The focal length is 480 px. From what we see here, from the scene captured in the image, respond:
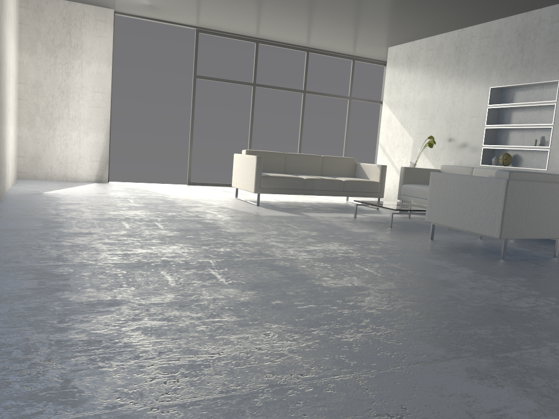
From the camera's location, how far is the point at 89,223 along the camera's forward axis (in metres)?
3.72

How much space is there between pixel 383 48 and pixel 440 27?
163 cm

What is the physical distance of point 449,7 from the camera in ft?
18.7

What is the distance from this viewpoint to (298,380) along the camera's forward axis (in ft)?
4.70

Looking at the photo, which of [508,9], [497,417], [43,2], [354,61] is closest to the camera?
[497,417]

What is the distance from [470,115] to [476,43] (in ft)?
3.07

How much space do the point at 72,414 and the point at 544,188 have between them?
11.7 ft

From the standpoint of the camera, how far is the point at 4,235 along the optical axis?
122 inches

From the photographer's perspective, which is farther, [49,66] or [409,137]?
[409,137]

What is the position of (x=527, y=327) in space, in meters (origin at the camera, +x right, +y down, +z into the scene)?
(1.07, 0.51, 2.08)

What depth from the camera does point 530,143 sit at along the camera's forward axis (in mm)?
5806

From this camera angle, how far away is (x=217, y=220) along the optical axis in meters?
4.42

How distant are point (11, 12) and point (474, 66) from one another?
562 centimetres

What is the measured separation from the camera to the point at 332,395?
1360 mm

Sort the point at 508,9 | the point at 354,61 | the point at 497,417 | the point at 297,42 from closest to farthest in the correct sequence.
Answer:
the point at 497,417
the point at 508,9
the point at 297,42
the point at 354,61

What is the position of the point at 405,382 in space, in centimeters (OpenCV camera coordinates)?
(39, 53, 148)

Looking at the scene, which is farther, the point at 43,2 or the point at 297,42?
the point at 297,42

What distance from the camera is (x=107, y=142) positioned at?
7.17 m

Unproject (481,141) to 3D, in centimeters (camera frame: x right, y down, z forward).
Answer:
(259, -88, 621)

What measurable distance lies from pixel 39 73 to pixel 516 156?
21.0ft

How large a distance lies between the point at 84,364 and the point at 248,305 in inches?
31.1

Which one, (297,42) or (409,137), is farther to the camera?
(297,42)

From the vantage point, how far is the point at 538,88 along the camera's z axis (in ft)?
18.8
